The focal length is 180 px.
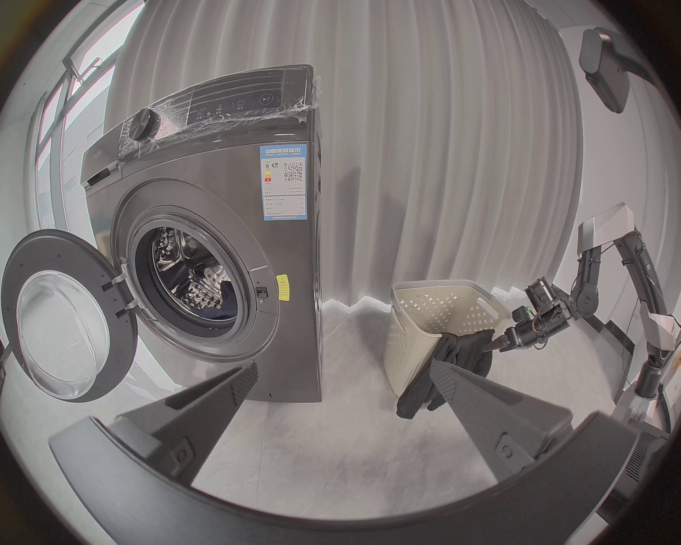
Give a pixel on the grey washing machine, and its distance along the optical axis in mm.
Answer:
(212, 235), 280 mm

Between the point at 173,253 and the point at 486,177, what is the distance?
59.28 inches

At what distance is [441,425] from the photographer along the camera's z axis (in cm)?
45.7

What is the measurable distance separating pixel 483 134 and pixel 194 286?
1.50 meters

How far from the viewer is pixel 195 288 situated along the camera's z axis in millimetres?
612

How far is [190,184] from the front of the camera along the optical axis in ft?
0.75

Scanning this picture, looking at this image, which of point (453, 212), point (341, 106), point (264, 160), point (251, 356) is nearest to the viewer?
point (264, 160)

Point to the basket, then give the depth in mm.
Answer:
(425,312), 685 mm

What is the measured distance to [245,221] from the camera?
267 mm

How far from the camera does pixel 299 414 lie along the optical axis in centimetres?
51.3

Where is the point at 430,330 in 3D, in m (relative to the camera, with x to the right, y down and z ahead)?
(0.393, 0.257, 0.739)

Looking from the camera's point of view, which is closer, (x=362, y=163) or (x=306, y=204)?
(x=306, y=204)

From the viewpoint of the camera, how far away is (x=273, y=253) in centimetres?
29.4

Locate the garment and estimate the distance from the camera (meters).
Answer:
[455, 355], 0.395 meters

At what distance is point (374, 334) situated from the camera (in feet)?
2.85

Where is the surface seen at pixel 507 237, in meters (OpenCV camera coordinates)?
(1.093, -0.224, 0.932)

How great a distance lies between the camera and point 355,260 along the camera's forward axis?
90.2cm

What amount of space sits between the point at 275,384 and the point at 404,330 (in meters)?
0.40

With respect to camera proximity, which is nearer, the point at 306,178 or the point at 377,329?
the point at 306,178

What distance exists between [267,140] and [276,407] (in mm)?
734
